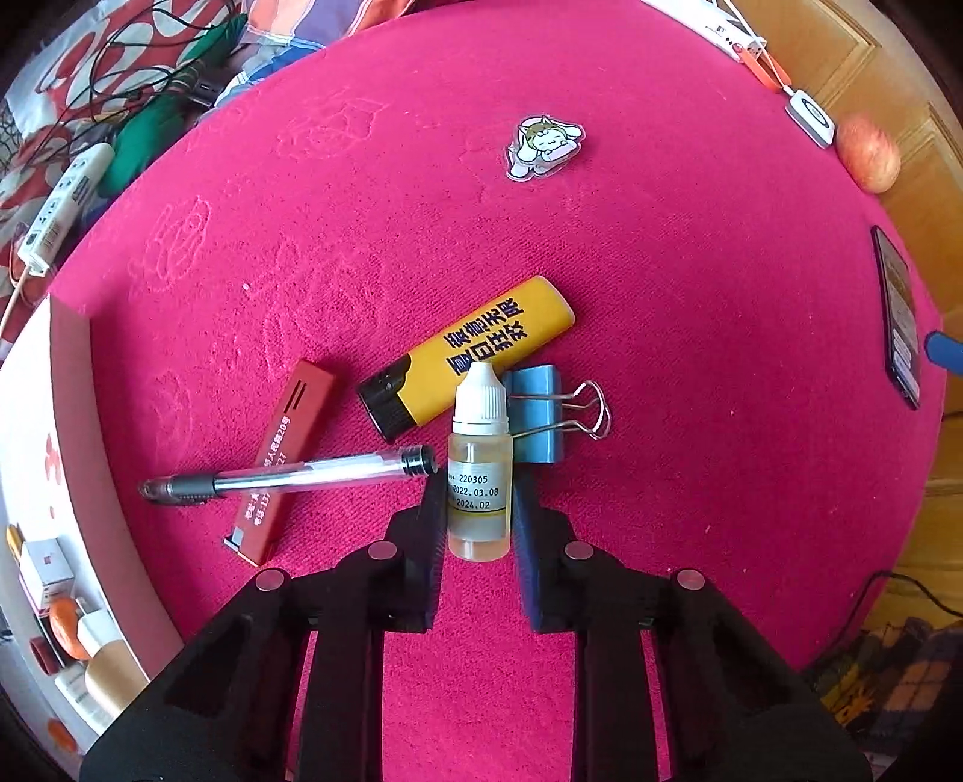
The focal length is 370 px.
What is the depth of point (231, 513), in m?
0.12
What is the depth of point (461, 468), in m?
0.11
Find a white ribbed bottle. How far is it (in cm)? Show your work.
Pixel: (479, 444)
Edge pixels: (480, 362), (480, 562)
Apparent span = 562 − 362 = 200 px
Physical span ≈ 6.2 cm
Depth = focal length × physical span / apparent span = 370 × 6.2 / 200 = 11.5 cm
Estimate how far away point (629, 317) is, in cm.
13.9
